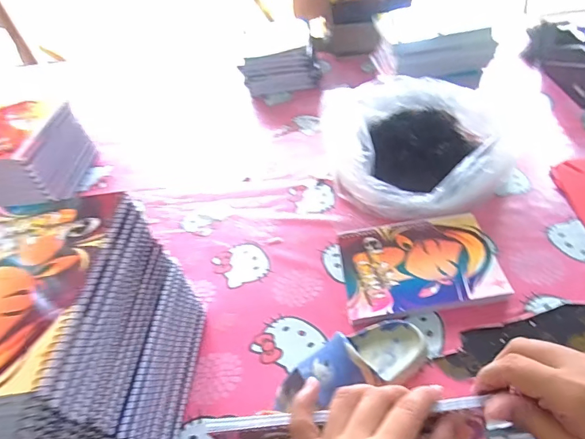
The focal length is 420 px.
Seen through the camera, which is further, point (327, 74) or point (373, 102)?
point (327, 74)

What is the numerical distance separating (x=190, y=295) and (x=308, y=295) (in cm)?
14.6

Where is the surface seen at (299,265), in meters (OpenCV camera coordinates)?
(0.013, 0.067, 0.590)

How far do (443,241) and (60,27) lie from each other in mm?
1874

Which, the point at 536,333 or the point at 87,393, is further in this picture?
the point at 536,333

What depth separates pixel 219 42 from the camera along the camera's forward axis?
1.843 metres

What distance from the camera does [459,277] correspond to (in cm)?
49.4

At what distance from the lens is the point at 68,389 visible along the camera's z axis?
0.973 feet

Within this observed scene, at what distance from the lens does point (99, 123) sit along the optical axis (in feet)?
3.923

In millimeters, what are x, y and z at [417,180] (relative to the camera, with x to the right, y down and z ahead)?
(195, -60, 624)

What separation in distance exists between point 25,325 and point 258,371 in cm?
24.0

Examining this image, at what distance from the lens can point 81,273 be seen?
0.345 metres

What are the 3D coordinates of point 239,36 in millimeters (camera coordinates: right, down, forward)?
(-199, -744, 1799)

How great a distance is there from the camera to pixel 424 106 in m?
0.694

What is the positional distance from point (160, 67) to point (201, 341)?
1.471 m

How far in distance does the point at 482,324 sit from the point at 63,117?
79.7cm

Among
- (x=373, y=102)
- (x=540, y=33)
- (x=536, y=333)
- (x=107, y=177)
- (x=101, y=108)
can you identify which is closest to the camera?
(x=536, y=333)

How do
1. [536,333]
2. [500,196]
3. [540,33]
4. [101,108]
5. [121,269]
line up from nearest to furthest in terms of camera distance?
1. [121,269]
2. [536,333]
3. [500,196]
4. [540,33]
5. [101,108]

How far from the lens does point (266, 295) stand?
0.559m

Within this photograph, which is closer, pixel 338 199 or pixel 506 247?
pixel 506 247

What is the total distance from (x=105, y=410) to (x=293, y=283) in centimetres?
27.8

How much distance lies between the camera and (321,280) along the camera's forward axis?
0.561 meters

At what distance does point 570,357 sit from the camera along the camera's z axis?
0.232m
